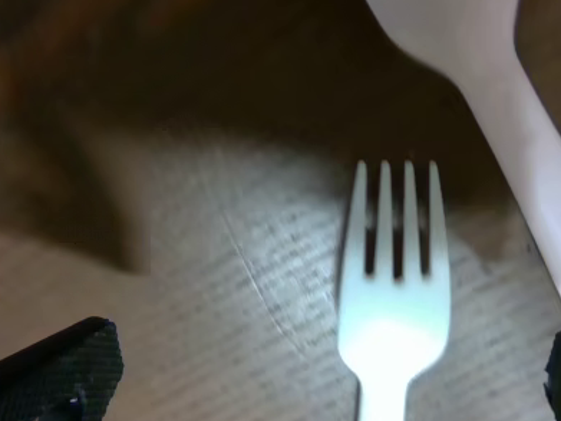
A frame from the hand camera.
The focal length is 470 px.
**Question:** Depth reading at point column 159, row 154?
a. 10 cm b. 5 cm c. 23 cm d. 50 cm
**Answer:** a

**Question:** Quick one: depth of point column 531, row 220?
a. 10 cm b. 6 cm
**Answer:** a

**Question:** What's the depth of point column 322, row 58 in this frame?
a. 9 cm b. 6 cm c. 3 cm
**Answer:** a

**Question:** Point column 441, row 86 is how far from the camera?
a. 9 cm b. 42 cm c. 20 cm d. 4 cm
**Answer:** a

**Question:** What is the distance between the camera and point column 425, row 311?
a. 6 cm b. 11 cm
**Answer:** b

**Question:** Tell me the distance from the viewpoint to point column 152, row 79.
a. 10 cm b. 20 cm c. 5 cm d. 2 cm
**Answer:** a

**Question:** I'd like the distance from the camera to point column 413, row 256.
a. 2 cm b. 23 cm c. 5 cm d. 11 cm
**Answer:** d

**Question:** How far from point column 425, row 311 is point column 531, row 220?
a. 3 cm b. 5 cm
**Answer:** a

